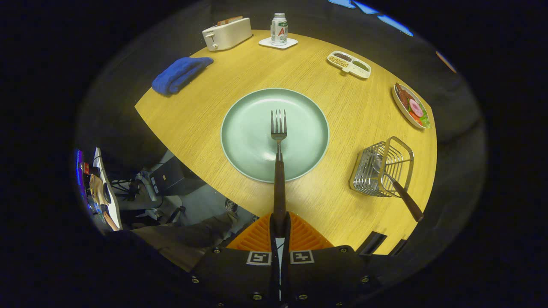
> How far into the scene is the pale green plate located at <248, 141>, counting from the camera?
0.267 metres.
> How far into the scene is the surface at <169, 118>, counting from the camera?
0.288 metres.
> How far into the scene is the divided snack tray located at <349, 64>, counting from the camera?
0.320 metres.
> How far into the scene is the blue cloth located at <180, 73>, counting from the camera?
0.255 metres.
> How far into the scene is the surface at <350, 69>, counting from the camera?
0.312 metres.
